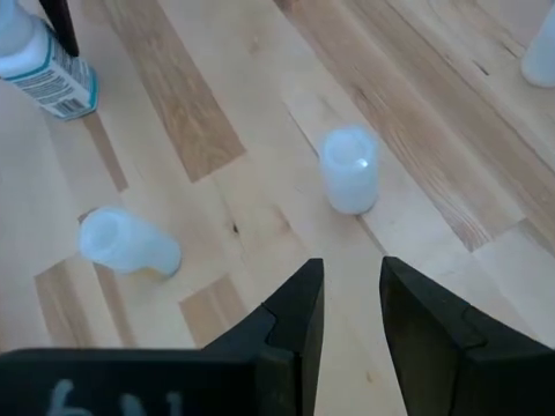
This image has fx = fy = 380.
**The point at (31,227) vs the point at (185,364), which is nearer the lens?
(1) the point at (31,227)
(2) the point at (185,364)**
2

**The point at (310,391) vs the point at (473,28), which is nearer the lens?
(1) the point at (473,28)
(2) the point at (310,391)**
2

**The point at (214,82) vs the point at (112,301), which is nearer the lens?
(1) the point at (214,82)
(2) the point at (112,301)**
2

**How far back from the lens is the point at (406,64)?
(1) 19.8 inches
(2) 11.1 inches
(3) 35.1 inches
(4) 62.4 inches**
2

